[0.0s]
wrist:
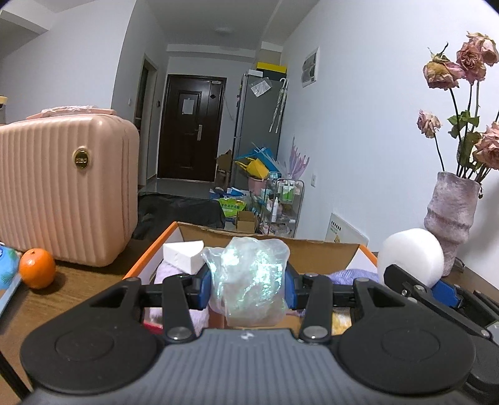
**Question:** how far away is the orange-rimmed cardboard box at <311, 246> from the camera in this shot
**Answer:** 37.2 cm

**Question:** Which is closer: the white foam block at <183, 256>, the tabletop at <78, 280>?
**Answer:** the white foam block

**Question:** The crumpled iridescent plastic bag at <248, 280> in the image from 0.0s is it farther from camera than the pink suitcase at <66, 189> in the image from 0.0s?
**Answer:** no

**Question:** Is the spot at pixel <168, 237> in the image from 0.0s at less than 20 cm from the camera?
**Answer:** no

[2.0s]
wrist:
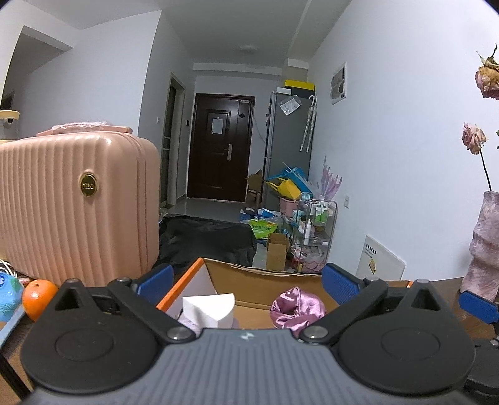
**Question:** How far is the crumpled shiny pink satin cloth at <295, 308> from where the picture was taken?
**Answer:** 27.4 cm

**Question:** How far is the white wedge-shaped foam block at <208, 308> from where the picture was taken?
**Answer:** 16.5 cm

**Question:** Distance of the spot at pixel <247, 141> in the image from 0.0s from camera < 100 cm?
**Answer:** no

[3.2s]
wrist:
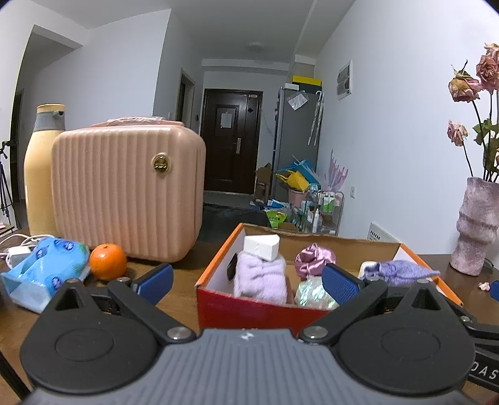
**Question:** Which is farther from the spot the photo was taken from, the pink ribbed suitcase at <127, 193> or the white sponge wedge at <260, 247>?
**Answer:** the pink ribbed suitcase

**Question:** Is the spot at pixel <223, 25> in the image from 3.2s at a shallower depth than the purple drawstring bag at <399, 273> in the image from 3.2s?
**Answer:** no

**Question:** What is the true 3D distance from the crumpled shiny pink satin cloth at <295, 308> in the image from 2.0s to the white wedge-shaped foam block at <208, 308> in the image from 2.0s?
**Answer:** 15.1 cm

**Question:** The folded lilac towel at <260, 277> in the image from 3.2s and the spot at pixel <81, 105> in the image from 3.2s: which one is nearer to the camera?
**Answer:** the folded lilac towel at <260, 277> in the image from 3.2s

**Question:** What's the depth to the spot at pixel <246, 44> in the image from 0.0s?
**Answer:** 331.9 cm

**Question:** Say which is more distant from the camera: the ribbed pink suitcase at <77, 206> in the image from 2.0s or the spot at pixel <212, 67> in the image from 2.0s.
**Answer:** the spot at pixel <212, 67> in the image from 2.0s

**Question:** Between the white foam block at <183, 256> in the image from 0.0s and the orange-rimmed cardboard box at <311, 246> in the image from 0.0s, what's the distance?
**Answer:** 23.0 cm

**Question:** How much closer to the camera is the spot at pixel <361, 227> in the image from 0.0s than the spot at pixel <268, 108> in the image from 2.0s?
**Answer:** 306.3 cm

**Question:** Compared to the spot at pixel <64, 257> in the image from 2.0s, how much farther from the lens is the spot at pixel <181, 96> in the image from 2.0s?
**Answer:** 323.3 cm

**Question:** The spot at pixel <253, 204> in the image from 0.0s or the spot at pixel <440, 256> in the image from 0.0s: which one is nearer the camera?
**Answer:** the spot at pixel <440, 256> in the image from 0.0s

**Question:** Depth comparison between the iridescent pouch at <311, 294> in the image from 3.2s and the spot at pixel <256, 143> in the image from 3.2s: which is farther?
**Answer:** the spot at pixel <256, 143> in the image from 3.2s

